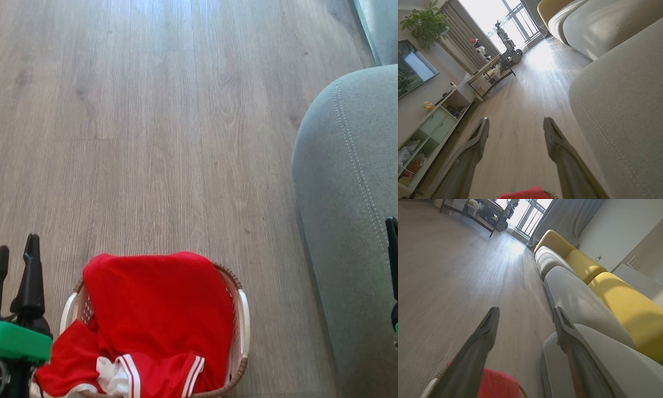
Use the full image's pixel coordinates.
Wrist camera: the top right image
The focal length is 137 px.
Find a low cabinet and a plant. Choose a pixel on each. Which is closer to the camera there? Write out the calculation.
Low cabinet: at (429, 129), depth ≈ 158.6 cm
Plant: at (424, 25), depth ≈ 254.2 cm
Compare the depths: 158.6 < 254.2
Closer: low cabinet
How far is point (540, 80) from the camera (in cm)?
150.7
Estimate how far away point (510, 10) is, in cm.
339.0
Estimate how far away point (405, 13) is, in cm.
274.9
